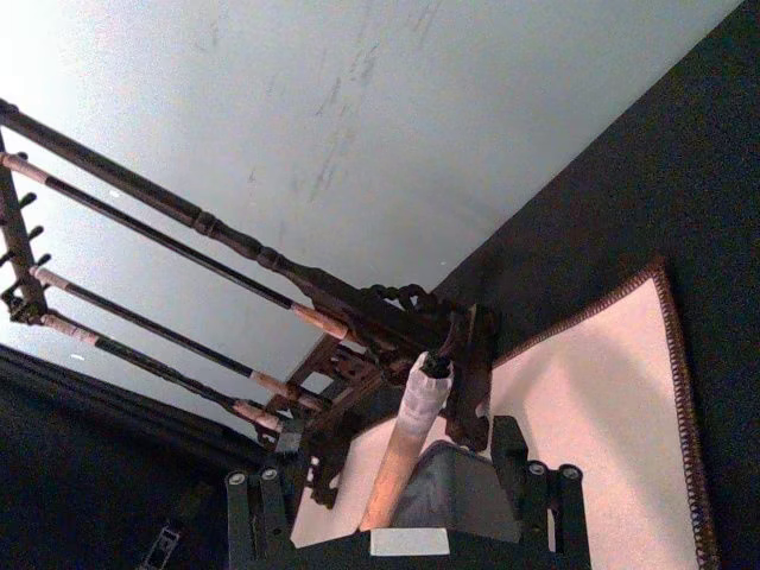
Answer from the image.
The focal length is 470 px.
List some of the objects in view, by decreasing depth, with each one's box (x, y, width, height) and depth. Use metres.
- dark wooden brush rack: [0, 100, 499, 406]; 0.283 m
- white felt mat: [292, 270, 406, 300]; 0.213 m

